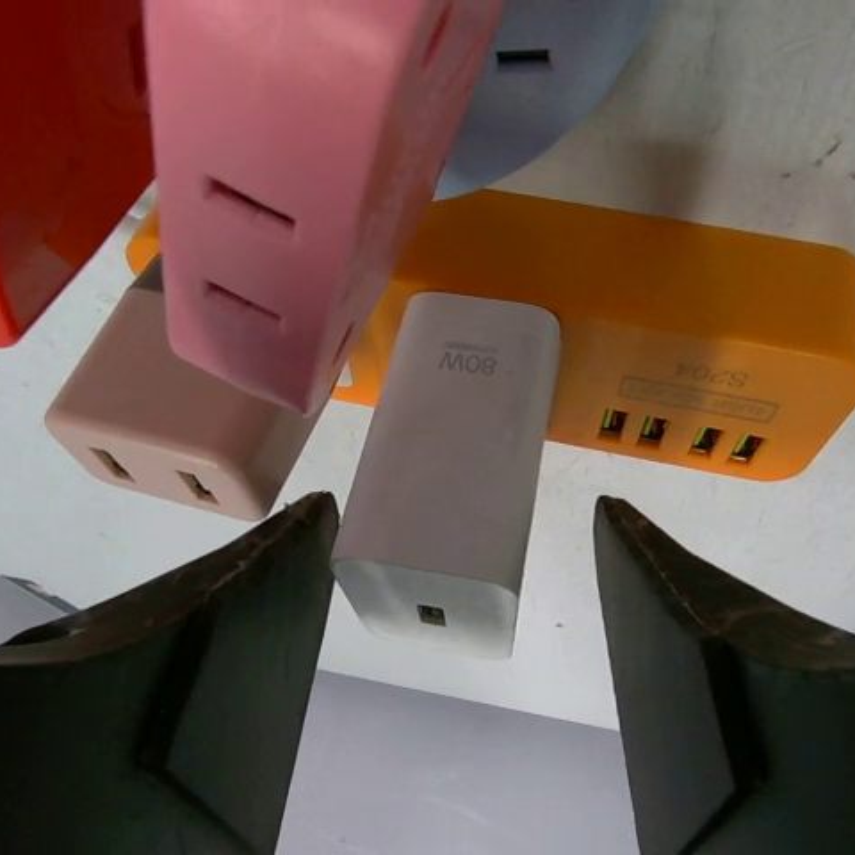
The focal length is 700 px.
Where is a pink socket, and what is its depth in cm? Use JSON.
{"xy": [307, 114], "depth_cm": 4.6}
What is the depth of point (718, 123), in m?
0.129
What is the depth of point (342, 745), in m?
0.653
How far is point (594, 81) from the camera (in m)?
0.099
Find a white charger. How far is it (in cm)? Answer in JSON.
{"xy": [428, 556], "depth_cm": 11.4}
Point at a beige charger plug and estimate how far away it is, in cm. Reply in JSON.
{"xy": [159, 428], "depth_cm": 12.0}
